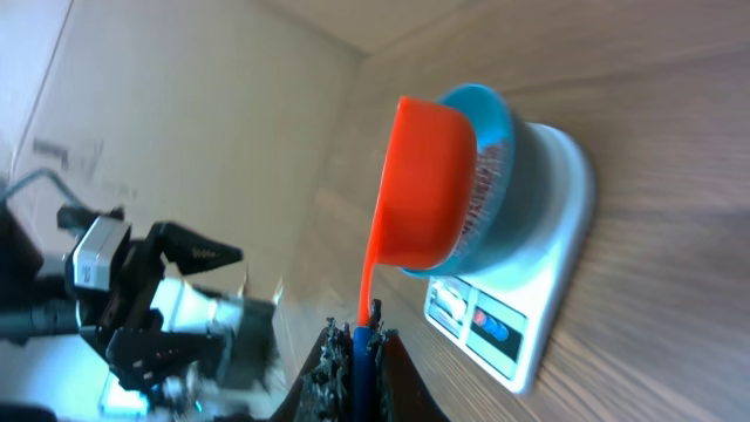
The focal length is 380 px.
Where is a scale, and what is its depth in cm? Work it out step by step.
Location: (490, 305)
Opposite edges: (471, 357), (554, 127)
Size in pixels = √((554 - 471)² + (357 - 127)²) = 245 px
Physical size ≈ 21.4 cm
Distance = focal length · physical size / size in pixels = 380 · 21.4 / 245 = 33.2 cm
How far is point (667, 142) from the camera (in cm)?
26.2
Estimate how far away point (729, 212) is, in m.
0.219
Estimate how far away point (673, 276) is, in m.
0.235
